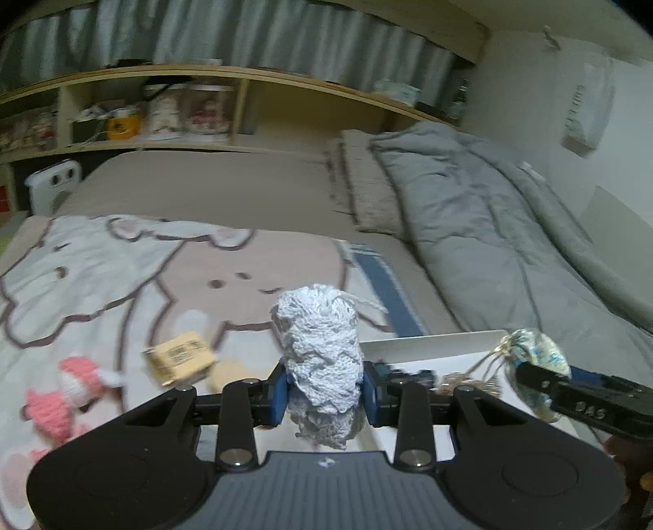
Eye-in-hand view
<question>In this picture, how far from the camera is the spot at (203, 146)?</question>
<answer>899 millimeters or so.</answer>
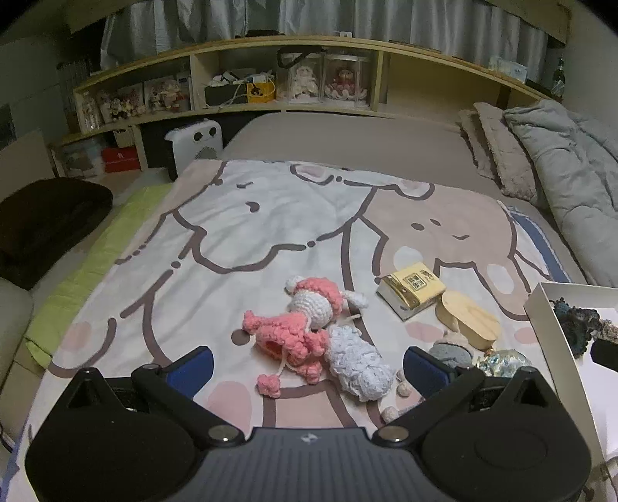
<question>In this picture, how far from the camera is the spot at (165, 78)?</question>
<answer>937 millimeters or so.</answer>
